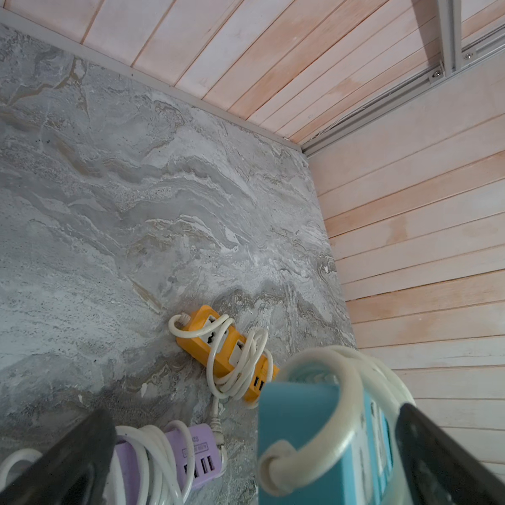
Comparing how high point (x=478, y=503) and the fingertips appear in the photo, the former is lower.
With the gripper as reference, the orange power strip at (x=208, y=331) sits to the left.
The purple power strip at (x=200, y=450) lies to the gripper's left.
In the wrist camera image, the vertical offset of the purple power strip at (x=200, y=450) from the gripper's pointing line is 20.7 cm down.
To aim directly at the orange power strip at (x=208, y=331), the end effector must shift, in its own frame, down.
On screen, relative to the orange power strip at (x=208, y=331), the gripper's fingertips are lower.
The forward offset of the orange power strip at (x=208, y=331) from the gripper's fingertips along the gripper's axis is 20.6 cm.
